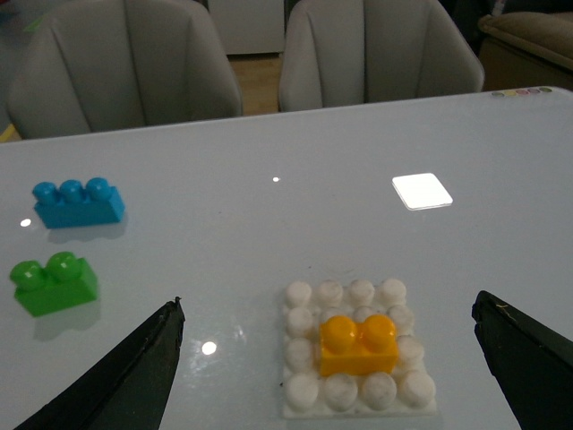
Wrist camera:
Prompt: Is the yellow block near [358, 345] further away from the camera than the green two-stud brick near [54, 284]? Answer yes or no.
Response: No.

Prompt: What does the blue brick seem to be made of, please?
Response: It seems to be made of plastic.

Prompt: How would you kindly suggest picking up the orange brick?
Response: Gently grip its opposite sides.

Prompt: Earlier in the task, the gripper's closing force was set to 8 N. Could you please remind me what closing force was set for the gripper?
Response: It was set to 8 N.

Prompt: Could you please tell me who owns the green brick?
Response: Sorry, the photo can't tell me that.

